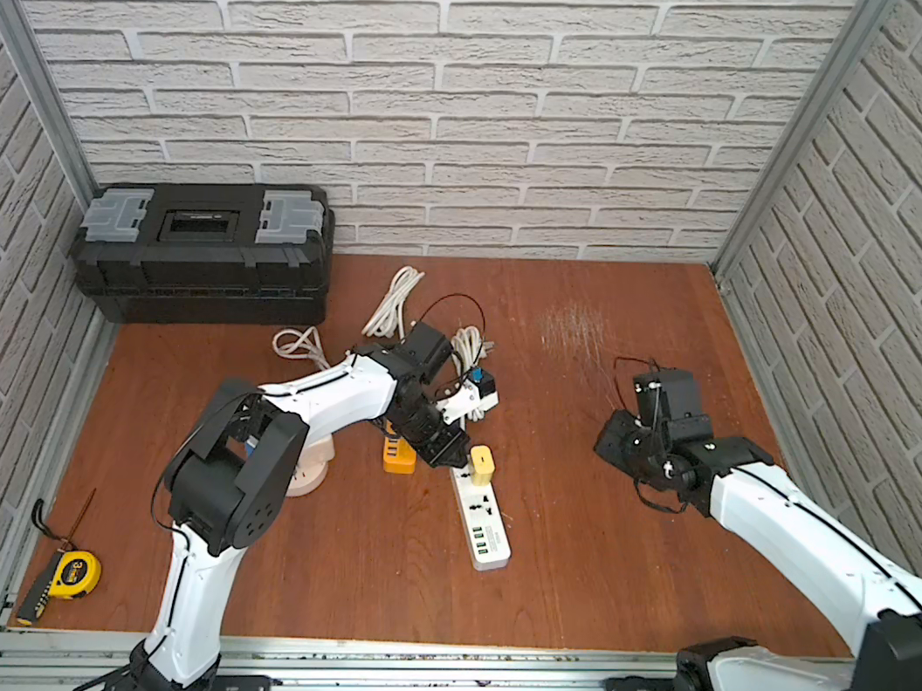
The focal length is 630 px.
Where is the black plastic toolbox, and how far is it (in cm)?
(141, 253), 100.5 cm
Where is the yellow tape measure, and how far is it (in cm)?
(69, 574), 83.5 cm
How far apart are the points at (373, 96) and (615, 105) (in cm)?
39.0
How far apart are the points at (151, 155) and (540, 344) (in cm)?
75.1
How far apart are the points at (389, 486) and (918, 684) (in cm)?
63.6
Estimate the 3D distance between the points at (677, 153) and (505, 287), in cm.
37.3
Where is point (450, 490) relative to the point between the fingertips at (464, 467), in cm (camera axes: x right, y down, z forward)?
-1.8, 3.7, 0.8
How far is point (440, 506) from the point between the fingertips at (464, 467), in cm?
6.8
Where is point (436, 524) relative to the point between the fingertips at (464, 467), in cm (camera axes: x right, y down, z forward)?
-4.1, 7.9, -1.9
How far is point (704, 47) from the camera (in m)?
0.943
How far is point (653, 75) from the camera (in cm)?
97.9
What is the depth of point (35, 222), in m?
0.986
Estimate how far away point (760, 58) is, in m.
0.952
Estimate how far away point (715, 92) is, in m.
0.999
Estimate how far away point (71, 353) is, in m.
1.100
